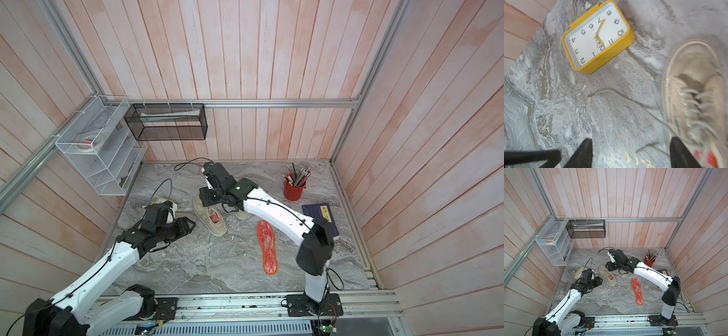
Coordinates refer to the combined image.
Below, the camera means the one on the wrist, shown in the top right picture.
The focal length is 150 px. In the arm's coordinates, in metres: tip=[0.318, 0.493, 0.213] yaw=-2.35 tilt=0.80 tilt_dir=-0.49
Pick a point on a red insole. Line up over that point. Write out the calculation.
Red insole: pixel (710, 161)
Spot straight below the gripper: (663, 123)
Error right in the image ≈ 0.063 m
Error up in the image ≈ -0.036 m
Image right, in the arm's axes = (cos(yaw), sin(yaw)) = (cos(-2.35), sin(-2.35)) = (-0.703, -0.711)
Image up, in the arm's axes = (-sin(yaw), cos(yaw)) = (0.711, -0.703)
Move = error right * image right + error up * image up = 0.063 * (-0.703, -0.711) + (-0.036) * (0.711, -0.703) = (-0.070, -0.019) m
Goal = tip + move = (0.318, 0.493) + (-0.070, -0.019) = (0.248, 0.474) m
Length of the move = sqrt((-0.070)^2 + (-0.019)^2) = 0.073 m
Lined up before moving (within 0.02 m)? 0.073 >= 0.02, so no
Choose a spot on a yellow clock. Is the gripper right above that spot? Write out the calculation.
Yellow clock: pixel (598, 37)
Spot straight below the gripper: (663, 123)
Error right in the image ≈ -0.126 m
Error up in the image ≈ 0.162 m
Image right, in the arm's axes = (cos(yaw), sin(yaw)) = (cos(-2.35), sin(-2.35)) = (-0.703, -0.711)
Image up, in the arm's axes = (-sin(yaw), cos(yaw)) = (0.711, -0.703)
Move = error right * image right + error up * image up = -0.126 * (-0.703, -0.711) + 0.162 * (0.711, -0.703) = (0.204, -0.024) m
Goal = tip + move = (0.318, 0.493) + (0.204, -0.024) = (0.522, 0.469) m
Length of the move = sqrt(0.204^2 + (-0.024)^2) = 0.205 m
Lined up (within 0.02 m)? 0.205 >= 0.02, so no
